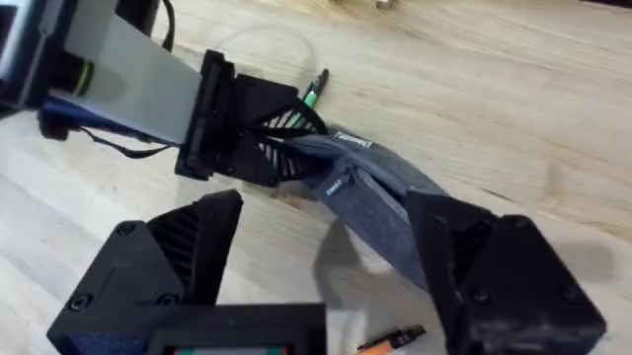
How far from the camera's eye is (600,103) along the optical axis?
334mm

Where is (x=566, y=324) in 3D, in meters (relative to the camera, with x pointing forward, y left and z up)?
(0.096, -0.066, -0.041)

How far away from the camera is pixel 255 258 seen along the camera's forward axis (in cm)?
39.4

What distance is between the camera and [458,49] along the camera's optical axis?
15.20 inches

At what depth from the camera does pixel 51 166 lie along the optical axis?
0.517m

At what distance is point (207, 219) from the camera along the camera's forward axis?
15.4cm

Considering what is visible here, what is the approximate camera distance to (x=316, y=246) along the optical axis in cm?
37.8

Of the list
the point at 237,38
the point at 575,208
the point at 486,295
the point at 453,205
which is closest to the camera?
the point at 486,295

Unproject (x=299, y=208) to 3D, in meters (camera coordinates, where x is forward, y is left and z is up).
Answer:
(0.393, 0.023, -0.040)

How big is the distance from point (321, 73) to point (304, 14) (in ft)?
0.296

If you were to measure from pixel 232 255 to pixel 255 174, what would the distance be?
0.487 feet

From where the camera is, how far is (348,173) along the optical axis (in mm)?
299

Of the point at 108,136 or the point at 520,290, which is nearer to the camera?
the point at 520,290

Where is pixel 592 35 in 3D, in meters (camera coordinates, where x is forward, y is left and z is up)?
(0.350, -0.265, 0.133)

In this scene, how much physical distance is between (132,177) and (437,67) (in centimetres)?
39.8

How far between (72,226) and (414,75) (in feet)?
1.555

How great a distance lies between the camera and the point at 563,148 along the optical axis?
33.3 cm

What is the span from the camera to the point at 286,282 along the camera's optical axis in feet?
1.238

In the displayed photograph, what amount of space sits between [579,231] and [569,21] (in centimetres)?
20.9

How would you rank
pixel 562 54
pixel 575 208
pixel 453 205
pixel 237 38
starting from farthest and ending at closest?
pixel 237 38
pixel 562 54
pixel 575 208
pixel 453 205

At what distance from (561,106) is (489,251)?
0.960ft

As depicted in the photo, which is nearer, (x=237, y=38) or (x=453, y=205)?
(x=453, y=205)

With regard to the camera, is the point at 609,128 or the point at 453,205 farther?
the point at 609,128
